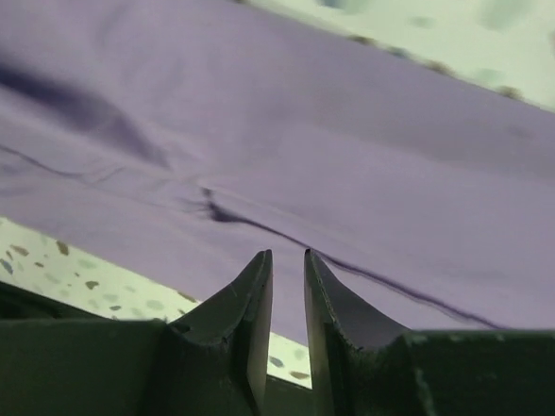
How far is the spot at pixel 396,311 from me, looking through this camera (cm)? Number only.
27.3
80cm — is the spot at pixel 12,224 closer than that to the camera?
yes
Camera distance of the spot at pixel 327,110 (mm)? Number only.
209
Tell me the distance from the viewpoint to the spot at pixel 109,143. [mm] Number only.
269
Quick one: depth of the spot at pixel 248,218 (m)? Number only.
0.267
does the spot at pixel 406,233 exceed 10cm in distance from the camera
yes
